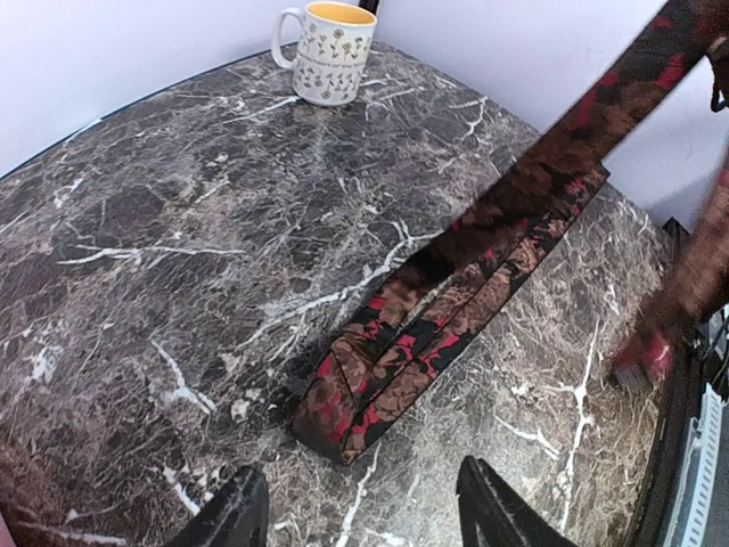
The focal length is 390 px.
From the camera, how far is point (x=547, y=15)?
50.4 cm
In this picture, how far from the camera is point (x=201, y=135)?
39.2 cm
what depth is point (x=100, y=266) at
28.0 cm
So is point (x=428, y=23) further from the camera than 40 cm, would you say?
yes
